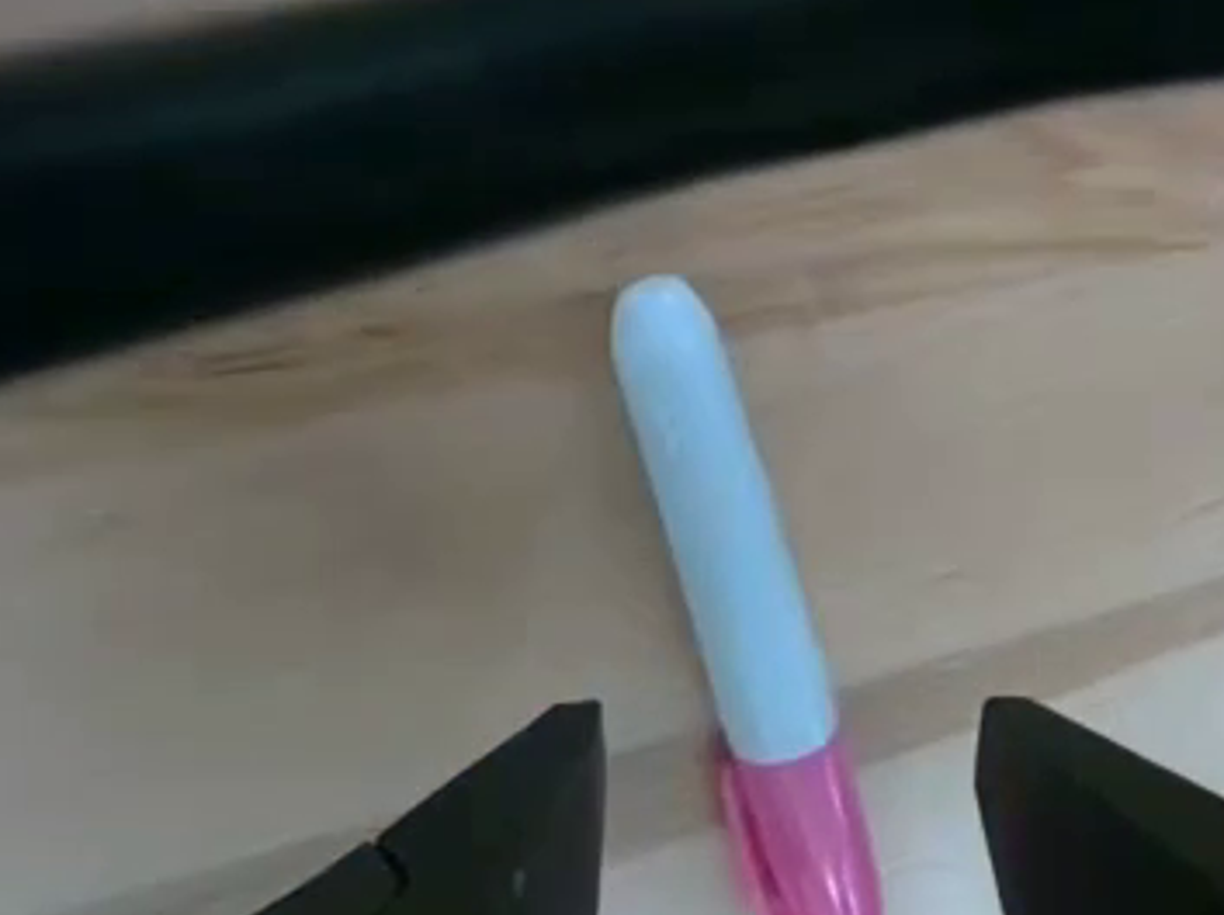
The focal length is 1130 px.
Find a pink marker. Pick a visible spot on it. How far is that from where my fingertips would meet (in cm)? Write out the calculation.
Where the fingertips would meet: at (805, 758), depth ≈ 11.0 cm
Pink marker: at (747, 622), depth ≈ 11.6 cm
Ahead = object depth - fingertip depth = 11.6 - 11.0 = 0.6 cm
Right of the fingertips ≈ -0.5 cm
Down from the fingertips ≈ -1.3 cm
Total distance = sqrt(ahead^2 + right^2 + down^2) = sqrt(0.6^2 + (-0.5)^2 + (-1.3)^2) = 1.5 cm
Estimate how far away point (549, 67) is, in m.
0.097
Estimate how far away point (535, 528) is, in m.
0.112
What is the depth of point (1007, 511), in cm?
13.1
